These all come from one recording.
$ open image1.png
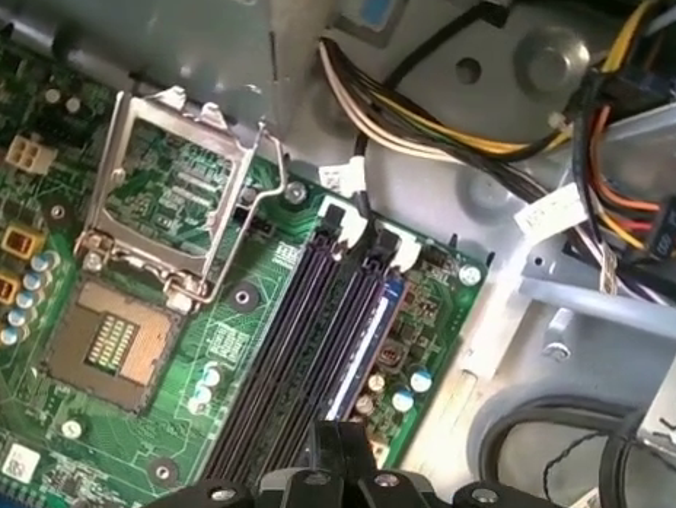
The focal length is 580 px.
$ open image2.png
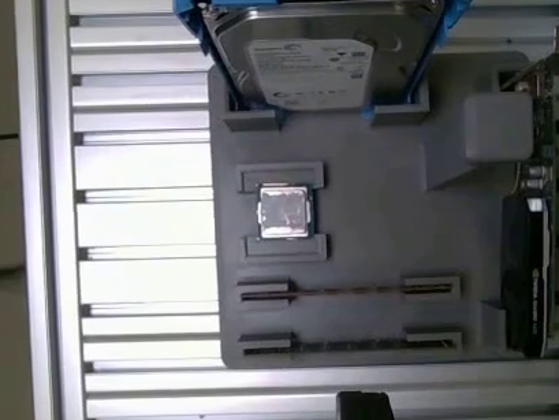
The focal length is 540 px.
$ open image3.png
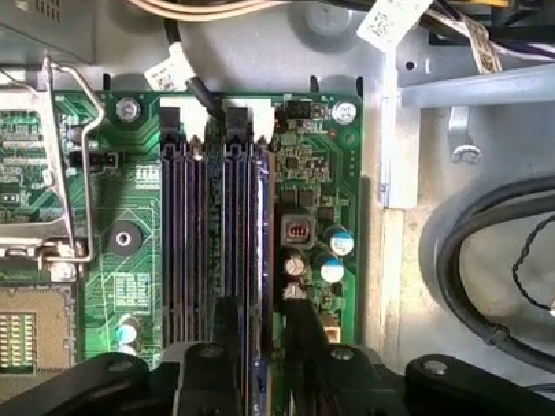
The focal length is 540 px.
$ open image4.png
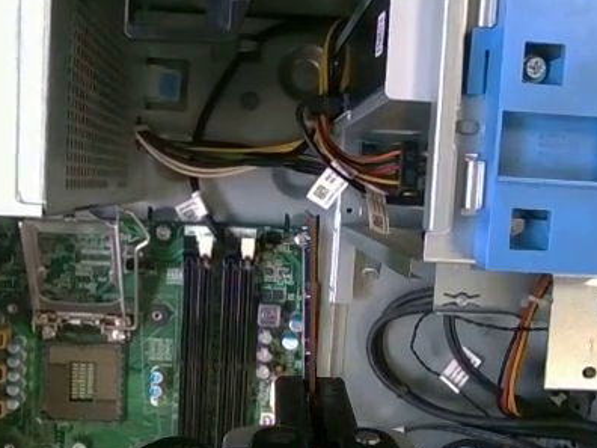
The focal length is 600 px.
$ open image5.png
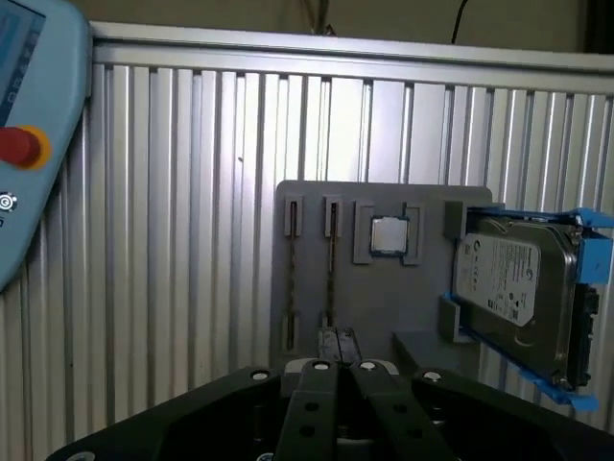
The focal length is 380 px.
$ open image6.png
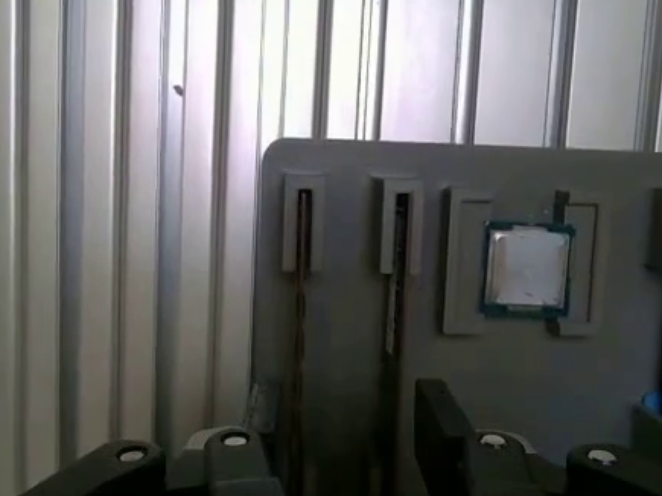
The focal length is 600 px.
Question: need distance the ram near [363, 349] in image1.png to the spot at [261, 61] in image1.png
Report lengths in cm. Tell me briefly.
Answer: ~11.9 centimeters

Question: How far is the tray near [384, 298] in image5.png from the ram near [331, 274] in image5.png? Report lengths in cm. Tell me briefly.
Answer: approx 5.7 centimeters

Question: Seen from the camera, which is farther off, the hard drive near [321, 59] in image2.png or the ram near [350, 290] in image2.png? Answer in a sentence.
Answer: The ram is farther.

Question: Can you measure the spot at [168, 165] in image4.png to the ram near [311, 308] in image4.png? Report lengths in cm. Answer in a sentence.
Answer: They're about 10.4 centimeters apart.

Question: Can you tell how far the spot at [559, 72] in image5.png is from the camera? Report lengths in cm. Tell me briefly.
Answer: 36.0 centimeters or so.

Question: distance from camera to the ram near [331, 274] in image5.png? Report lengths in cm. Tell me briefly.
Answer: Maybe 35.9 centimeters.

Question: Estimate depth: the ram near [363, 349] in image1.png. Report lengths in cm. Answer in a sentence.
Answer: Its depth is about 20.8 centimeters.

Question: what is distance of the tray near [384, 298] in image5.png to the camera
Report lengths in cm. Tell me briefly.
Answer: Depth: 36.6 centimeters.

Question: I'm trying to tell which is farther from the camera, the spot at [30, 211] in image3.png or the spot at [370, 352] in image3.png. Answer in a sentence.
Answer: That would be the spot at [30, 211] in image3.png.

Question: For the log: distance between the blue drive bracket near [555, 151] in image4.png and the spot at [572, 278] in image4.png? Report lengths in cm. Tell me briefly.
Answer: Best guess: 3.7 centimeters.

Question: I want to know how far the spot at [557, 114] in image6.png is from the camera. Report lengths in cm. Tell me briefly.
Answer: 25.2 centimeters.

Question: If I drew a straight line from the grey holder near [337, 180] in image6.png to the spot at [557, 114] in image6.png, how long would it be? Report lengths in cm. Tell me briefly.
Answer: Approximately 9.7 centimeters.

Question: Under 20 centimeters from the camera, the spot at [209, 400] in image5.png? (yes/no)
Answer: Yes

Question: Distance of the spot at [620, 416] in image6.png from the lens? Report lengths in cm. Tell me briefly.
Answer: About 26.1 centimeters from the camera.

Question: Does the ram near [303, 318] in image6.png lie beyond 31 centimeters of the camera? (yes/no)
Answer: No

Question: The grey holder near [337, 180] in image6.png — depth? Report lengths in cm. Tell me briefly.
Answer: 23.7 centimeters, roughly.

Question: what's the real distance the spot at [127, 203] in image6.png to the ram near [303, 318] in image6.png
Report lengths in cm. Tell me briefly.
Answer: Straight line: 8.6 centimeters.

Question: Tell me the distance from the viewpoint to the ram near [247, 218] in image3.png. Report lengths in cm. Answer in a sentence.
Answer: It's roughly 16.7 centimeters from the lens.

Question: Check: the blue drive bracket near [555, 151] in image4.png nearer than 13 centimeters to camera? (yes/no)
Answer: No

